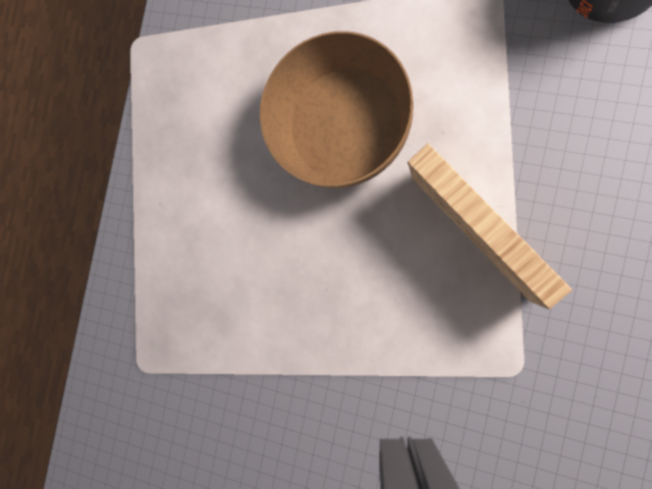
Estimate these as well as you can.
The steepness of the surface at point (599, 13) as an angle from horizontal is 90°.
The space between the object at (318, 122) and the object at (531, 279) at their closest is 0.6 in.
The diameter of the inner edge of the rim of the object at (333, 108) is 4.7 in.
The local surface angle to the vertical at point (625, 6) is 0°.
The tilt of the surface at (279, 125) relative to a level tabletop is 70°.
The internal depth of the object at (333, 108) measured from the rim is 1.8 in.
